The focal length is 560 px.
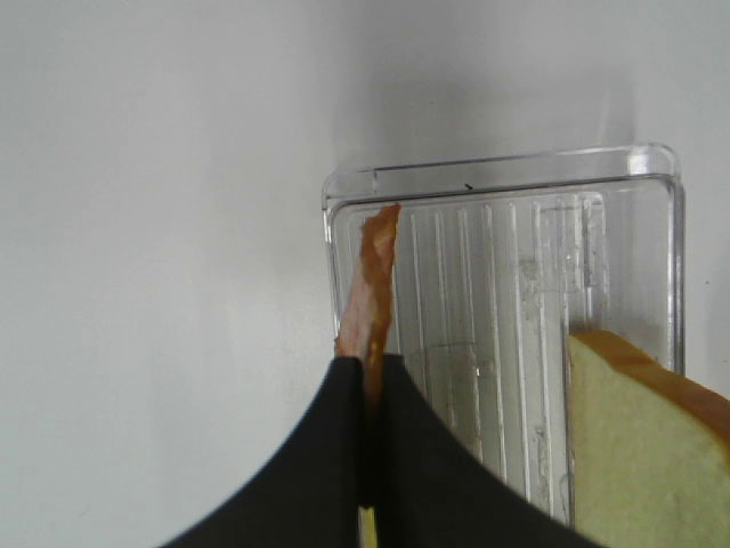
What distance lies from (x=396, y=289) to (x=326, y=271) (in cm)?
3.4

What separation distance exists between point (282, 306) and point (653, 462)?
16.4cm

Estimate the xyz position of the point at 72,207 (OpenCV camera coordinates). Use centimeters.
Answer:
(-13.1, -1.9, 25.7)

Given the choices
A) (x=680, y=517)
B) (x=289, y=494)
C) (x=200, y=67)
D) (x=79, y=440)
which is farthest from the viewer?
(x=79, y=440)

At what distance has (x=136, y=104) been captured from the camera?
0.251 meters

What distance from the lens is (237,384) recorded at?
270 mm

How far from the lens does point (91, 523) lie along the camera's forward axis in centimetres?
27.6

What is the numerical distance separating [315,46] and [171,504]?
22.7cm

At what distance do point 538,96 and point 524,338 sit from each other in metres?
0.113

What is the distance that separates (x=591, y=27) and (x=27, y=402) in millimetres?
311

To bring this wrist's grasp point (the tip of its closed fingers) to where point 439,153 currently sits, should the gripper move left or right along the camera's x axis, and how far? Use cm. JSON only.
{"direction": "right", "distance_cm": 3.5}

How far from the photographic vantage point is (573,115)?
25.8 cm

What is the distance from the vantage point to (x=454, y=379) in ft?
0.894

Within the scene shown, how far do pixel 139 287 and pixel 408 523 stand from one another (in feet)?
0.744

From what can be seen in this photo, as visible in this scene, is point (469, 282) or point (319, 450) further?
point (469, 282)

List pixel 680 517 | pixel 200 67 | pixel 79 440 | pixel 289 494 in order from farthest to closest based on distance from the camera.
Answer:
pixel 79 440 > pixel 200 67 > pixel 680 517 > pixel 289 494

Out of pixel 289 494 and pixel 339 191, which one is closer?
pixel 289 494

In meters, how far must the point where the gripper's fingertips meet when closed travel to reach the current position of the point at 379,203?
0.150

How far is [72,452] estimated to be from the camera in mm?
272

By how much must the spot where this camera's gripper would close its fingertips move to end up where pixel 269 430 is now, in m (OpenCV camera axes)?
(-0.045, 0.056, 0.153)

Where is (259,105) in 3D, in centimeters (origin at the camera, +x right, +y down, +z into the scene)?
(-4.6, -6.4, 25.3)

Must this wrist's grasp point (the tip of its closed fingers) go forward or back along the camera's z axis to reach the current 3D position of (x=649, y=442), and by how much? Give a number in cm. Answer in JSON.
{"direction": "forward", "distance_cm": 8.7}

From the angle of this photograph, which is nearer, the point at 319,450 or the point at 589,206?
the point at 319,450

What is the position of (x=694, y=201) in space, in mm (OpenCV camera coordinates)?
(154, -22, 265)

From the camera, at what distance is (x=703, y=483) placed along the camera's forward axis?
0.181 meters

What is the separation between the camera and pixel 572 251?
0.266m

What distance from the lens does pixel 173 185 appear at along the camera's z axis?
0.257 m
